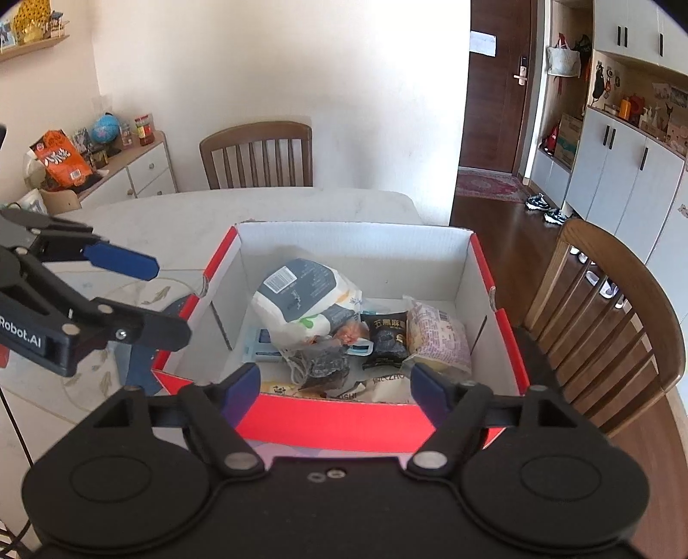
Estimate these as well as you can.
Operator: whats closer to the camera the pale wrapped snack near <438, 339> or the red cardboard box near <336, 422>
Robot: the red cardboard box
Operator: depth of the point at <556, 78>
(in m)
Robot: around 1.762 m
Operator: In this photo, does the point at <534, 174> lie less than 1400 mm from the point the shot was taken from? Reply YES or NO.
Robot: NO
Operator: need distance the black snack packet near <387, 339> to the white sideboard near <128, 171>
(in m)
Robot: around 1.197 m
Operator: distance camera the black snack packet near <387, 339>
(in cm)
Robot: around 32.5 cm
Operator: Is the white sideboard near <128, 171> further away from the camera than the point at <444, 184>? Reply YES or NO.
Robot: NO
